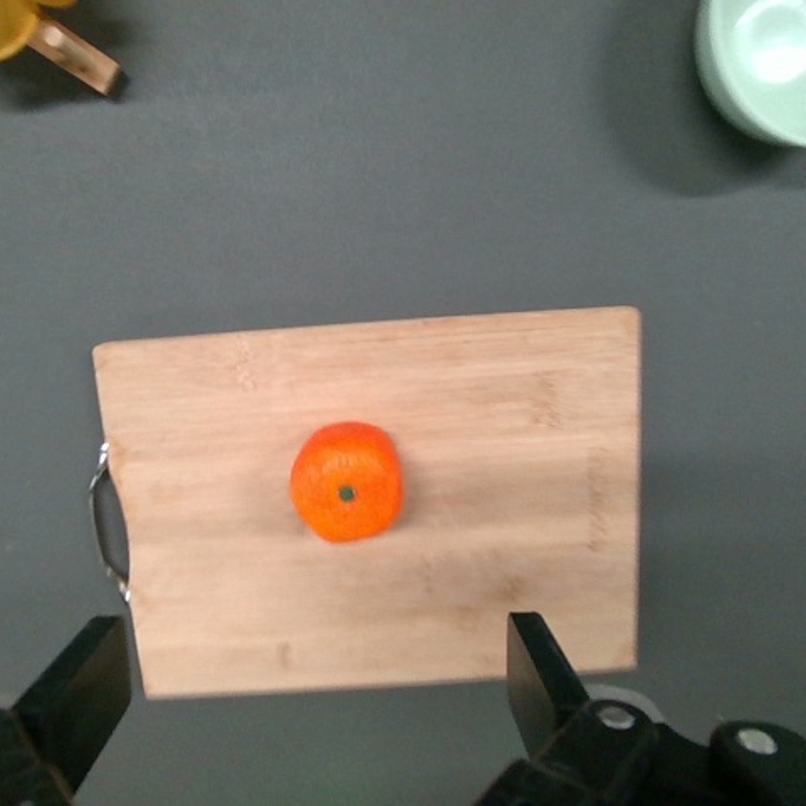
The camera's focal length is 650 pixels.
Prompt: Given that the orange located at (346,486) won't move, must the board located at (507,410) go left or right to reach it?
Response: left

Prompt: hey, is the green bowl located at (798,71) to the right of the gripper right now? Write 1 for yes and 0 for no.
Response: 1

